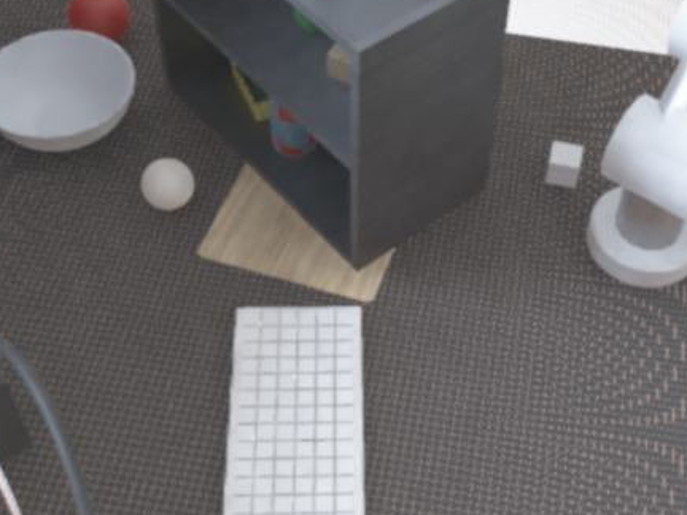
Depth reading at the block at [563, 164] (feet)? Return JSON. -> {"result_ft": 4.4}
Depth reading at the keyboard at [294, 464] (feet)? Return JSON. -> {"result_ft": 3.8}
Depth reading at the spot at [274, 433] (feet)? Return JSON. -> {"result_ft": 3.8}
Depth reading at the spot at [415, 156] (feet)? Return JSON. -> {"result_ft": 4.0}
Depth reading at the spot at [271, 321] (feet)? Return JSON. -> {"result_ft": 4.1}
Depth reading at the spot at [449, 194] (feet)? Return JSON. -> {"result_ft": 4.3}
For this image, determine the depth of the spot at [288, 333]. Give it in feet. Return JSON. -> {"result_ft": 4.0}
Where along the depth axis is the spot at [244, 479], counting from the camera (feet)? Return JSON. -> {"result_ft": 3.7}
